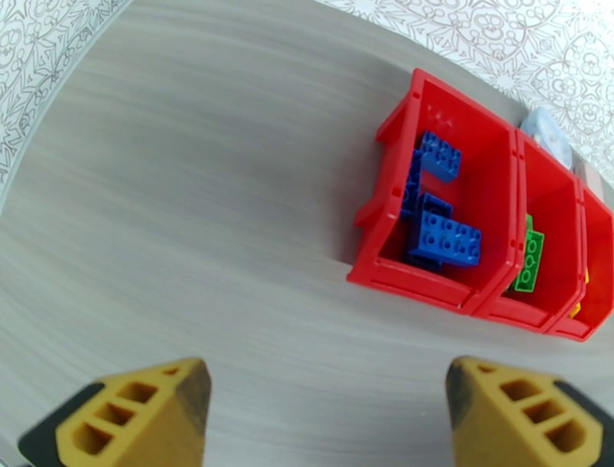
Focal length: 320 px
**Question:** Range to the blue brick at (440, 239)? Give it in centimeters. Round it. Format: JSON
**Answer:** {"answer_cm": 25}

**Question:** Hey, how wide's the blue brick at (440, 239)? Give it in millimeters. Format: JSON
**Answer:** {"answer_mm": 34}

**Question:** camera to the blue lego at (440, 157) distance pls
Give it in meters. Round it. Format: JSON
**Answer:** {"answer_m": 0.29}

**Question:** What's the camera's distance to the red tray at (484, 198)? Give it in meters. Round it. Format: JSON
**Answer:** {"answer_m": 0.27}

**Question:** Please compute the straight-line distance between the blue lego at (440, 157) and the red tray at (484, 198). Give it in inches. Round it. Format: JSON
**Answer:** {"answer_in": 2}

